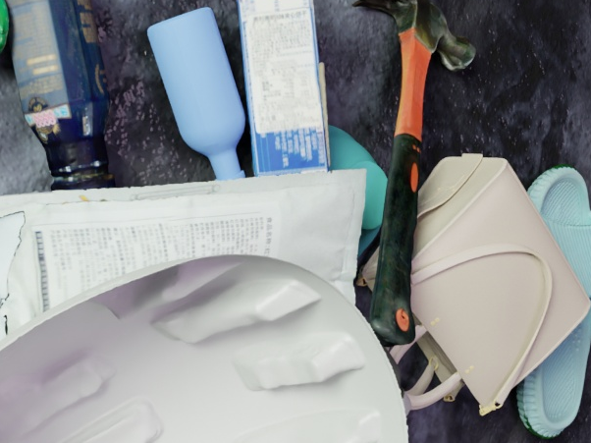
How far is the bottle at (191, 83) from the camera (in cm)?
63.8
